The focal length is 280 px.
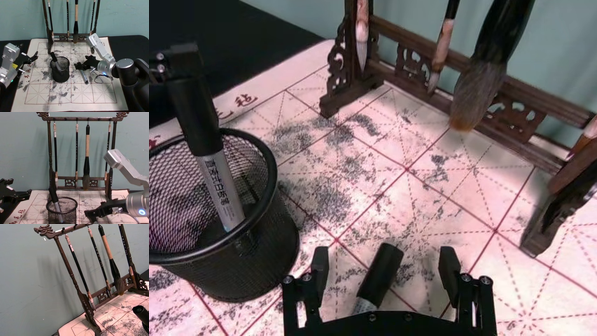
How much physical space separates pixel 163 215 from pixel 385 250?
0.161 meters

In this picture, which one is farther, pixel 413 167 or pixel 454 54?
pixel 413 167

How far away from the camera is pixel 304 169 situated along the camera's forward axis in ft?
0.898

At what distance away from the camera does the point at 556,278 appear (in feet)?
0.712

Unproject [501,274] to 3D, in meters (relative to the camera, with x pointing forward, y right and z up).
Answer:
(0.218, 0.104, -0.085)

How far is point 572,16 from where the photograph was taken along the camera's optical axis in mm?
246

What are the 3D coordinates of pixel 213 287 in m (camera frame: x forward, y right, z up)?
(0.171, -0.098, -0.075)

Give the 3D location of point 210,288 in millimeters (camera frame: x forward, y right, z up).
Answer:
(174, -103, -77)

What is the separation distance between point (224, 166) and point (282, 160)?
0.109m

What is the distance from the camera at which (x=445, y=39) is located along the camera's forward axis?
0.674ft

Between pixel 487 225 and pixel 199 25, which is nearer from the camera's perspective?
pixel 487 225

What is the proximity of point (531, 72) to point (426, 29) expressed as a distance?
0.131 m

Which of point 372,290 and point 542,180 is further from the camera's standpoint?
point 542,180

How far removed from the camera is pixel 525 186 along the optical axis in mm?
271

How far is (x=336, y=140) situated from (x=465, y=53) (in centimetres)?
18.3

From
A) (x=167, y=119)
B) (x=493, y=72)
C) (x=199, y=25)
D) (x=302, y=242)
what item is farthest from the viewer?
(x=199, y=25)

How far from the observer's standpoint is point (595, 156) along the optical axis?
0.607 feet

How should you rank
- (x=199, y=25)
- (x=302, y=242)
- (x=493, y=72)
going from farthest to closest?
(x=199, y=25)
(x=302, y=242)
(x=493, y=72)

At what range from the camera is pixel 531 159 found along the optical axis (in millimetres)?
224

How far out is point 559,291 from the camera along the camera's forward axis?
8.32 inches

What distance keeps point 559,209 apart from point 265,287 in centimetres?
22.9

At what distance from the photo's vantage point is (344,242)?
231 mm

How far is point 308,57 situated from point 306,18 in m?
0.100
